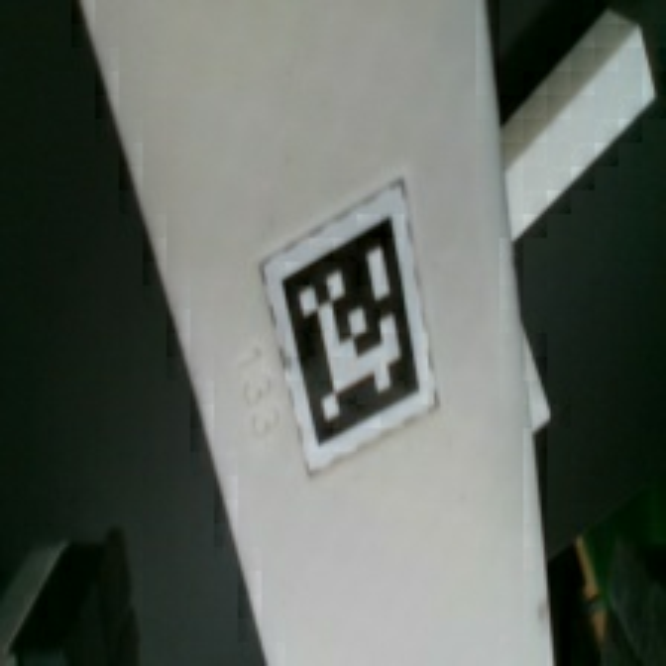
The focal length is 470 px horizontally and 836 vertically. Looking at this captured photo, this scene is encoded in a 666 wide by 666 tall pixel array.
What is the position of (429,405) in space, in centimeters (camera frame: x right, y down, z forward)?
(1.7, 0.8, 8.5)

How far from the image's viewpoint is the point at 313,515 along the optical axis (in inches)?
3.52

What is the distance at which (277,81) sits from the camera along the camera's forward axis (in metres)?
0.071

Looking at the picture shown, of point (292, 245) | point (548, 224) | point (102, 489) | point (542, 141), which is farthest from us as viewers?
point (102, 489)

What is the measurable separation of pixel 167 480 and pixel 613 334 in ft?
0.904

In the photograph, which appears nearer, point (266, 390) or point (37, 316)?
point (266, 390)

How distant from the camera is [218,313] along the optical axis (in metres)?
0.079

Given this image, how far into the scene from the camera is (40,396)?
0.289m

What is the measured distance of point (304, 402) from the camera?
0.275 ft

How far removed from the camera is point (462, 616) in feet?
0.316

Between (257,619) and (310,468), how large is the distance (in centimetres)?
2.3

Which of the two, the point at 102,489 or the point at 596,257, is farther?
the point at 102,489

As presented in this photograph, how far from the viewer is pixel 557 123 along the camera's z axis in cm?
21.0

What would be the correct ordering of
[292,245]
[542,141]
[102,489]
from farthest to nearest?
[102,489] > [542,141] > [292,245]

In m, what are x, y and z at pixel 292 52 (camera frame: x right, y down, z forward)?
(-0.007, -0.023, 0.071)

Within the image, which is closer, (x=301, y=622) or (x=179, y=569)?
(x=301, y=622)

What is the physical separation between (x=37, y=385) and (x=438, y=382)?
0.286 m

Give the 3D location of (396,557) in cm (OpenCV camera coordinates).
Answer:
(1.2, 2.5, 9.2)

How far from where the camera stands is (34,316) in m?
0.274

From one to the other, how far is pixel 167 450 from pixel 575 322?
0.816 feet

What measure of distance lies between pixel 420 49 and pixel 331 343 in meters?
0.031

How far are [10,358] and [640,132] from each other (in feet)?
1.179

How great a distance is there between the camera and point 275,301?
7.9 centimetres
